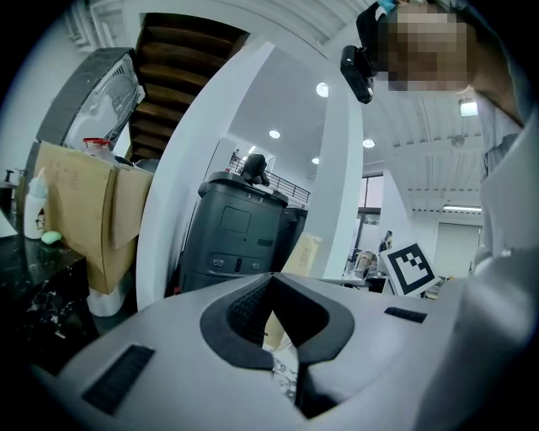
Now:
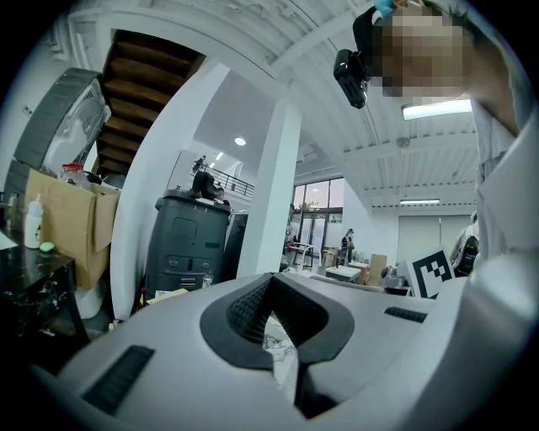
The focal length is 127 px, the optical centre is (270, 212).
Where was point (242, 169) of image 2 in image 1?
[275, 163]
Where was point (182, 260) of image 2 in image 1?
[229, 259]
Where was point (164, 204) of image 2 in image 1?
[211, 189]
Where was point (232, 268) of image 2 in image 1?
[276, 267]
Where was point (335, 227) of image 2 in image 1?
[371, 229]
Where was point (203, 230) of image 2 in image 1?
[256, 224]
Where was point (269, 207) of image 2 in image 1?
[343, 201]
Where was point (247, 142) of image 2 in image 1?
[281, 135]
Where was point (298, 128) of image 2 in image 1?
[360, 114]
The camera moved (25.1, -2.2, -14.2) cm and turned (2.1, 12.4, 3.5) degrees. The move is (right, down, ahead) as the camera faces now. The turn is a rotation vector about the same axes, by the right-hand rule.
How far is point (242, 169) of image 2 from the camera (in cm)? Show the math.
In image 1: (275, 163)
Lens distortion: small
With the camera's turn undone = (275, 163) rotated by (-2.1, -12.4, -3.5) degrees = (245, 168)
Parallax in x = 245 - 242 = 3 px, too small to triangulate
Depth ≈ 725.7 cm
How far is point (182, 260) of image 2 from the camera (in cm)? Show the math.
In image 1: (229, 259)
Lens distortion: too large to triangulate
Depth ≈ 73.8 cm
